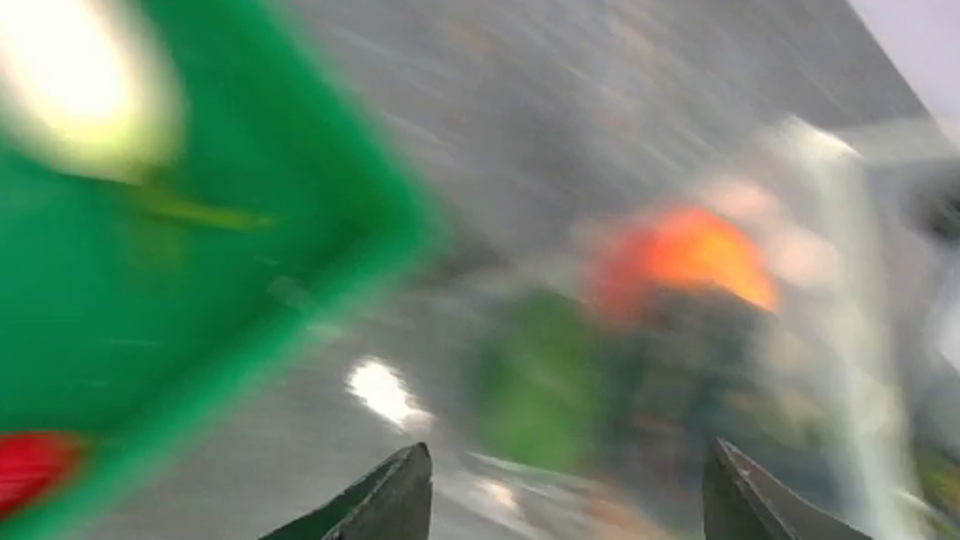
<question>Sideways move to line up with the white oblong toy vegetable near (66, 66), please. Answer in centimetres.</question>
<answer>left by 19.3 centimetres</answer>
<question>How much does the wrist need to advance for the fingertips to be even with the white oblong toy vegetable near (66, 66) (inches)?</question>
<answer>approximately 7.4 inches</answer>
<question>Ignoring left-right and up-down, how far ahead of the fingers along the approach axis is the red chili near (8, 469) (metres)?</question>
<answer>approximately 0.069 metres</answer>
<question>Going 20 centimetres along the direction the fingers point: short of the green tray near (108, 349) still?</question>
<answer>no</answer>
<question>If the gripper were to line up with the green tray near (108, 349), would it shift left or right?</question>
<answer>left</answer>
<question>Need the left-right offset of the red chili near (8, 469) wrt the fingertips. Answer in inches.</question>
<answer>left by 8.5 inches</answer>
